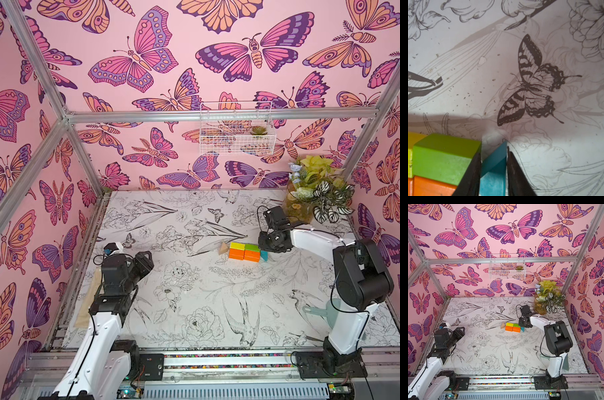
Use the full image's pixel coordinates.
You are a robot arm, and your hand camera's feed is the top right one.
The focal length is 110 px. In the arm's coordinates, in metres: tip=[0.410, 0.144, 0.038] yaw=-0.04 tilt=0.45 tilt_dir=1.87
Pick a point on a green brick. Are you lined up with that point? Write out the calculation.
Green brick: pixel (444, 152)
Going straight down, the gripper lands at: (497, 145)
Offset right in the picture ≈ -0.045 m
Offset up in the picture ≈ 0.002 m
Picture right, in the arm's axes = (cos(yaw), sin(yaw)) = (cos(-0.04), sin(-0.04)) = (0.999, -0.040)
Picture up, in the arm's axes = (-sin(yaw), cos(yaw)) = (0.040, 0.999)
Move = offset right * picture right + offset up * picture up = -0.045 * (0.999, -0.040) + 0.002 * (0.040, 0.999) = (-0.045, 0.004) m
New position = tip + move = (0.410, 0.144) + (-0.045, 0.004) = (0.365, 0.148) m
Distance to move = sqrt((-0.045)^2 + 0.004^2) = 0.045 m
Lined up (within 0.02 m)? 0.045 >= 0.02, so no
